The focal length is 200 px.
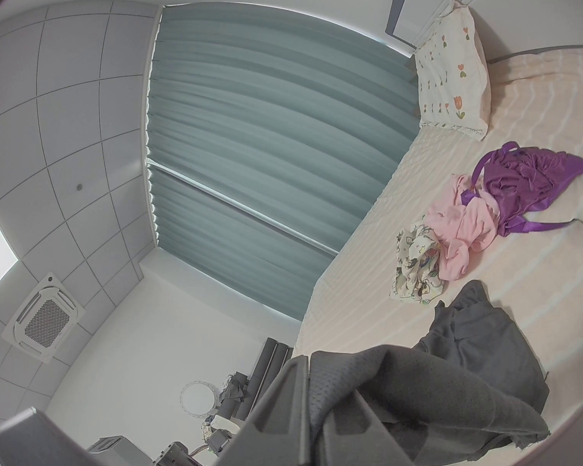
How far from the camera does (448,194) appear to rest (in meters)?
0.419

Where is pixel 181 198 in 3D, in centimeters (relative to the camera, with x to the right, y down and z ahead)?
(-138.8, -45.4, 235.5)

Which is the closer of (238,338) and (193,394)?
(193,394)

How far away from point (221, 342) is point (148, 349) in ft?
3.677

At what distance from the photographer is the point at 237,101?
154.4 cm

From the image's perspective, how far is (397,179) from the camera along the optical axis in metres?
1.064

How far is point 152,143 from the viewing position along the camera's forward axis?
202.4 centimetres

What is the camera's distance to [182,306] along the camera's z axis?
286.7 centimetres

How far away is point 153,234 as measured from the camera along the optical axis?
2951 mm

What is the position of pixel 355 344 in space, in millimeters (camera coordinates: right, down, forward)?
(231, 406, 638)

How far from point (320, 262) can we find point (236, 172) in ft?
4.286

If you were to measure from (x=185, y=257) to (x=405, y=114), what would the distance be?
3370 mm

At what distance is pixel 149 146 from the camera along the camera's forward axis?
206.9 centimetres

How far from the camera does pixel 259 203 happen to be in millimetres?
2056

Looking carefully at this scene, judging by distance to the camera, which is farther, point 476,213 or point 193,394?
point 193,394

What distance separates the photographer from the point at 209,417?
5.688ft

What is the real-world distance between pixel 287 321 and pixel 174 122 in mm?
3047

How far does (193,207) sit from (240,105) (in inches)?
53.52

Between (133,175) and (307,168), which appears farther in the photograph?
(133,175)

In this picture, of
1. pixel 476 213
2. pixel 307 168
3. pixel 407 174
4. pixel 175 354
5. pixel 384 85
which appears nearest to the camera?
pixel 476 213

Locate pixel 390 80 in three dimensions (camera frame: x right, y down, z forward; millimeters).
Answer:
(678, -1119, 1147)

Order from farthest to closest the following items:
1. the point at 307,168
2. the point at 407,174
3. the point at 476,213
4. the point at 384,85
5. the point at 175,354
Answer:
the point at 175,354 > the point at 307,168 > the point at 384,85 > the point at 407,174 > the point at 476,213

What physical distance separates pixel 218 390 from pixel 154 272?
80.25 inches
